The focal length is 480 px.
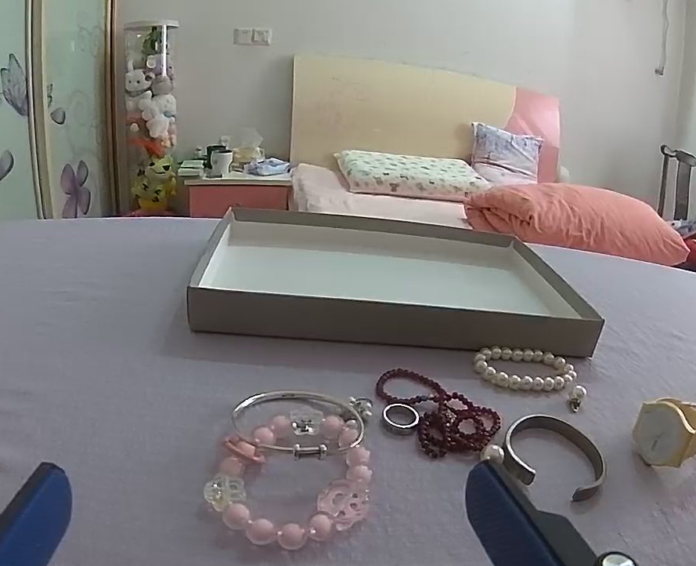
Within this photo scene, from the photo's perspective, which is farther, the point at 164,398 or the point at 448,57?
the point at 448,57

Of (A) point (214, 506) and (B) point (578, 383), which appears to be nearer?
(A) point (214, 506)

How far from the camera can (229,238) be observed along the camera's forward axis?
49.2cm

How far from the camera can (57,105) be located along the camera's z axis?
4.635ft

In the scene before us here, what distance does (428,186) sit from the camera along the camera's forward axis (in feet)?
6.595

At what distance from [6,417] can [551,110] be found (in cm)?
281.4

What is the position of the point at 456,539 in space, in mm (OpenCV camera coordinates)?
(54, 115, 195)

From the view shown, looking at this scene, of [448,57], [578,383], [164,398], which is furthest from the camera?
[448,57]

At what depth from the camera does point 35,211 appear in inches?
52.82

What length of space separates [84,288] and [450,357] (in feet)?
1.011

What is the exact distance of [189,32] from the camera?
2019 millimetres

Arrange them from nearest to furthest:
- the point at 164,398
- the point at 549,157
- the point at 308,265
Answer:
the point at 164,398 → the point at 308,265 → the point at 549,157

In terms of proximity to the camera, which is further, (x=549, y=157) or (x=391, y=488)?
(x=549, y=157)

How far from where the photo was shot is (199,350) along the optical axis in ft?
1.019

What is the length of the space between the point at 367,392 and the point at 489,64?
252.4 centimetres

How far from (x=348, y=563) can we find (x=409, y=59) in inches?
97.10

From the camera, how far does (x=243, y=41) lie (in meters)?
2.094

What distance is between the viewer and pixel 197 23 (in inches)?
79.09

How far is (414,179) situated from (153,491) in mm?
1921

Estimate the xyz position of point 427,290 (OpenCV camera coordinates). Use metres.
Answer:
(0.074, 0.006, 0.442)

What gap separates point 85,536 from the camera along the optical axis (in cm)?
16.3

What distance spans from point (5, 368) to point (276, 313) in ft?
0.632

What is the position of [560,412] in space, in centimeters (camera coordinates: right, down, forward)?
(14.6, 8.2, 29.4)
